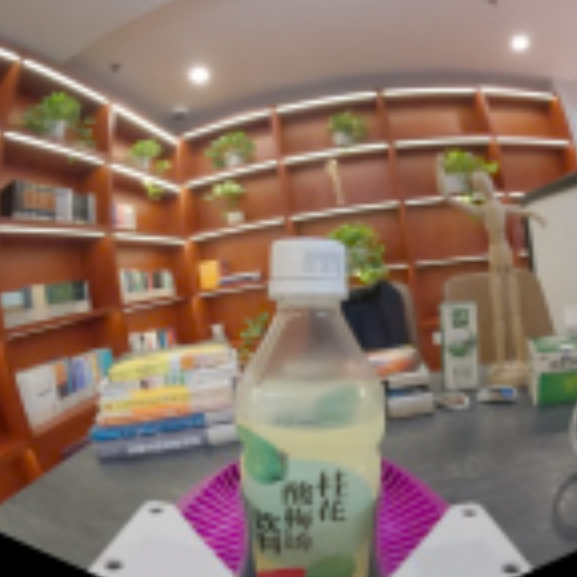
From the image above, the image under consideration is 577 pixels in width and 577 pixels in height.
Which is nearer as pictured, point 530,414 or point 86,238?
point 530,414

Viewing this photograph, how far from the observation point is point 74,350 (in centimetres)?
167.3

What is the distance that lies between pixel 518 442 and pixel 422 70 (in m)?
2.719

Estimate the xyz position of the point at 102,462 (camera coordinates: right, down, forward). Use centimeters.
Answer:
(-25.5, 22.5, 37.6)

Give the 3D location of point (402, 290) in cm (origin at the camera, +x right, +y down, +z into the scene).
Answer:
(36.1, 0.3, 107.2)

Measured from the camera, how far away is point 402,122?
236.7 centimetres

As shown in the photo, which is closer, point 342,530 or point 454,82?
point 342,530

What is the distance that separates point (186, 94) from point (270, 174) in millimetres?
929

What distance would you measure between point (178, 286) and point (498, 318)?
2.681m

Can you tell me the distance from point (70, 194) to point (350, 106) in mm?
2041

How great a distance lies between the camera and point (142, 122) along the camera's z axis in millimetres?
2170

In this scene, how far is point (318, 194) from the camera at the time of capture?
2.528m

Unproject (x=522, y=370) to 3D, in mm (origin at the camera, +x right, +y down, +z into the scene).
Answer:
(342, 115, 419)

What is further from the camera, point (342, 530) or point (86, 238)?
point (86, 238)

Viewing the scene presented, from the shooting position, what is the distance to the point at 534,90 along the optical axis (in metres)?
1.951

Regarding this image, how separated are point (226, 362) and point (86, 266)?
176.6 cm

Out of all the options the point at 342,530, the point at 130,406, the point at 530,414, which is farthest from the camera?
the point at 130,406

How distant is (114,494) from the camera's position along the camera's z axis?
0.297 metres

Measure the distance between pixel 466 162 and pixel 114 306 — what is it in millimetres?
2398

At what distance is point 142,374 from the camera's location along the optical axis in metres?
0.494

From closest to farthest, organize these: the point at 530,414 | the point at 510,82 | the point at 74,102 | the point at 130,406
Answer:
the point at 530,414
the point at 130,406
the point at 74,102
the point at 510,82

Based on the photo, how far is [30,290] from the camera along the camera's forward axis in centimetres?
135.5

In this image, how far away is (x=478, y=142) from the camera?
2122 millimetres
